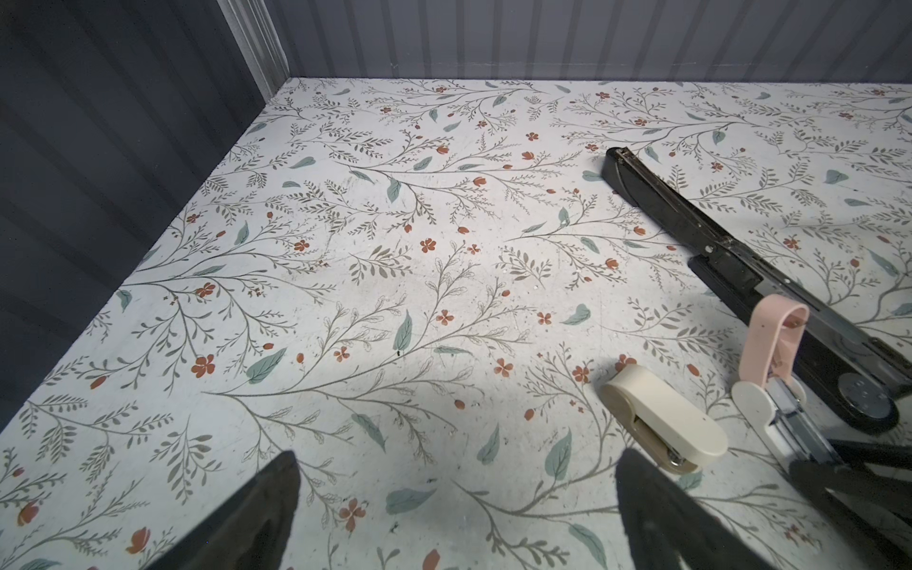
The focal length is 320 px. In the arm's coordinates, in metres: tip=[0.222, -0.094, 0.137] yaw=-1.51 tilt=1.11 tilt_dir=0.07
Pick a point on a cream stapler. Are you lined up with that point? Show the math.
Cream stapler: at (676, 432)
Spot straight below the gripper: (460, 507)
Error right in the image ~ 0.124 m
Error up in the image ~ 0.030 m
Image right, in the arm's axes = (cos(yaw), sin(yaw)) = (cos(-1.51), sin(-1.51)) = (0.061, -0.998)
Image up, in the arm's axes = (-sin(yaw), cos(yaw)) = (0.998, 0.061)
Move = error right * image right + error up * image up = 0.124 * (0.061, -0.998) + 0.030 * (0.998, 0.061) = (0.038, -0.122) m
New position = tip + move = (0.222, -0.094) + (0.038, -0.122) = (0.260, -0.216) m
Distance to move = sqrt(0.038**2 + (-0.122)**2) = 0.128 m
Lined up (within 0.02 m)? 0.128 >= 0.02, so no
